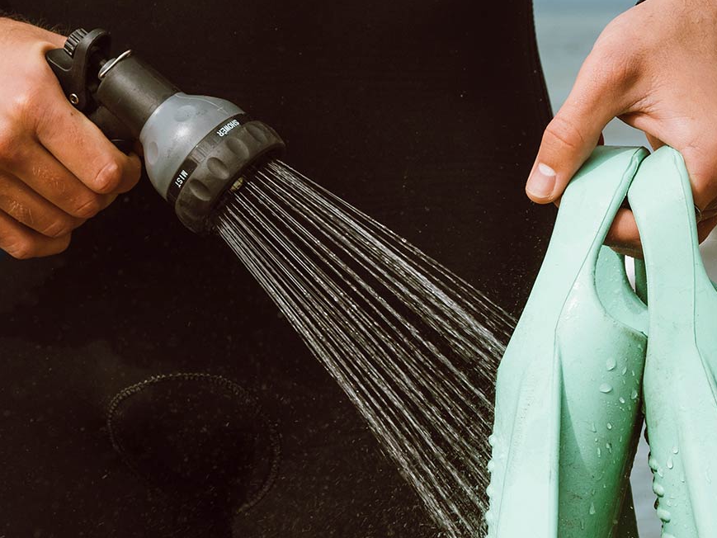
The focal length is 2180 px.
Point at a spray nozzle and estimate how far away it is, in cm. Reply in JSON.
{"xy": [162, 126], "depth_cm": 110.3}
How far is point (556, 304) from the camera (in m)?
1.036
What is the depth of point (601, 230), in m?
1.047
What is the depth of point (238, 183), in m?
1.096
